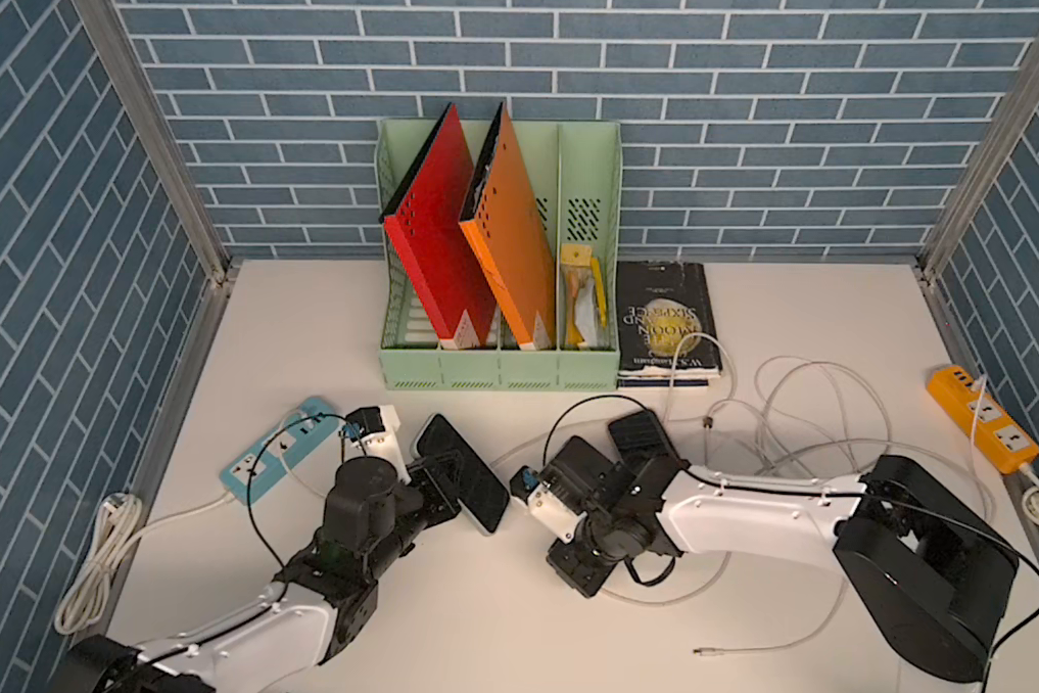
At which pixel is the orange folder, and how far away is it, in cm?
(501, 222), 96.1 cm
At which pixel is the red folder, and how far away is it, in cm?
(422, 217), 88.5 cm
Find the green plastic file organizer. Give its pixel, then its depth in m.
(572, 171), 1.090 m
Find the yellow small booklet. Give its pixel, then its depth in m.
(585, 288), 1.141 m
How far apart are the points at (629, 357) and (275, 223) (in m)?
0.61
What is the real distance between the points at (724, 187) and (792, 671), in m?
0.68
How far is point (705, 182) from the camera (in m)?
1.15
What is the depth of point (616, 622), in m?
0.89
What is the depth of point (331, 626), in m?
0.63
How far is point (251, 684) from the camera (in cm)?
53.5
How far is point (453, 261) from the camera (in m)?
0.88
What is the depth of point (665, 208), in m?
1.19
